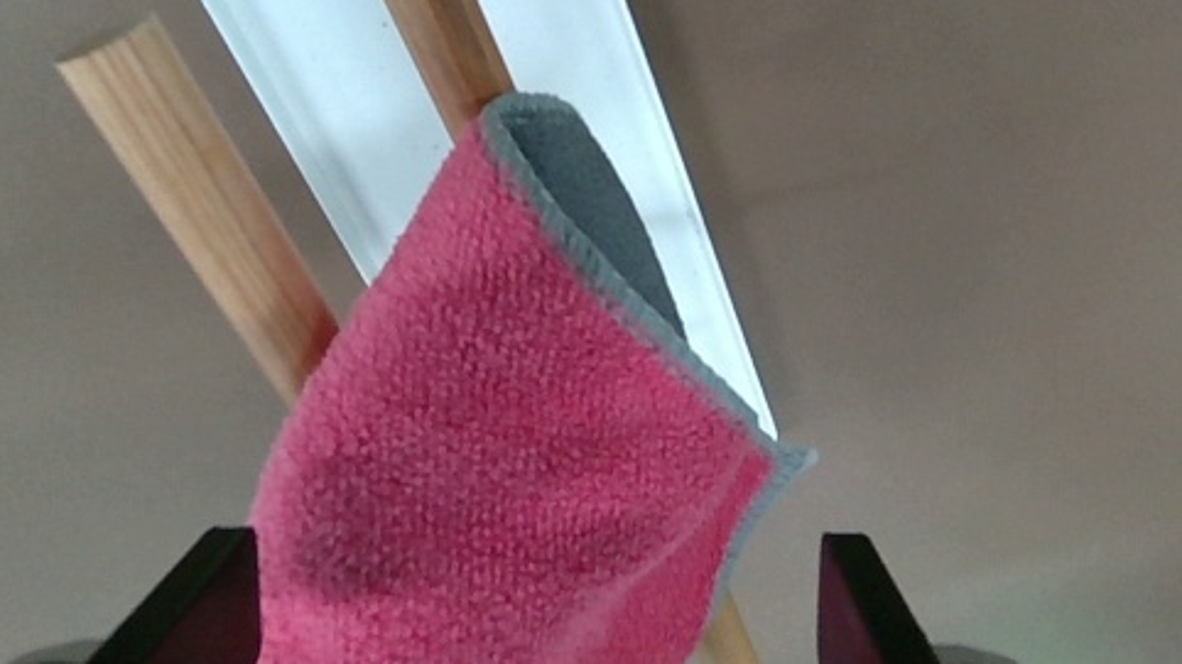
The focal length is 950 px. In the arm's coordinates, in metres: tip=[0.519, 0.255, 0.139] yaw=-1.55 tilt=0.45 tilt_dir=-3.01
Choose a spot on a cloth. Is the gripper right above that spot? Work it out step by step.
Cloth: at (511, 513)
Spot straight below the gripper: (543, 551)
Gap right in the image ~ -0.005 m
Gap up in the image ~ 0.014 m
Image right, in the arm's axes = (cos(yaw), sin(yaw)) = (cos(-1.55), sin(-1.55)) = (0.021, -1.000)
Image up, in the arm's axes = (-sin(yaw), cos(yaw)) = (1.000, 0.021)
Move = gap right * image right + gap up * image up = -0.005 * (0.021, -1.000) + 0.014 * (1.000, 0.021) = (0.014, 0.005) m
Target = tip + move = (0.519, 0.255) + (0.014, 0.005) = (0.533, 0.260) m
Distance to move = sqrt(0.014**2 + 0.005**2) = 0.015 m
Lined up (within 0.02 m)? 0.015 < 0.02, so yes
